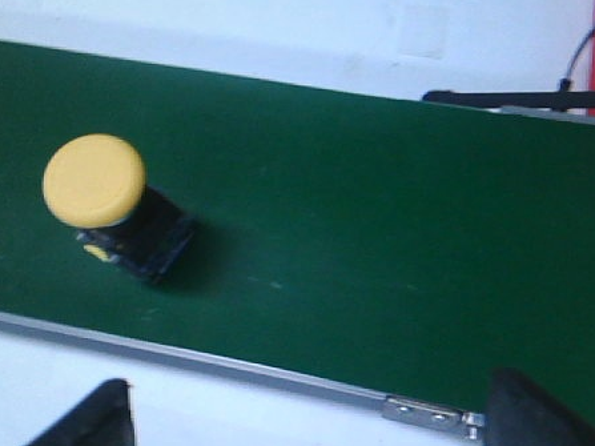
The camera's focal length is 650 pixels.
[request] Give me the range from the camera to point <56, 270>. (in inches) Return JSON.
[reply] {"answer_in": 12.3}
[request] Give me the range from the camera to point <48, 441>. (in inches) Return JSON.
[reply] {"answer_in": 3.5}
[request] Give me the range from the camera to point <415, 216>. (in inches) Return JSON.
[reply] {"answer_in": 12.2}
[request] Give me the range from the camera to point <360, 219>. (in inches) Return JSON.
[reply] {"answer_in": 12.3}
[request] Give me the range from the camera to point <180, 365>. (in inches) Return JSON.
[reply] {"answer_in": 14.3}
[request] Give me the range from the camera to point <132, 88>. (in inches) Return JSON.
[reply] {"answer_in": 13.6}
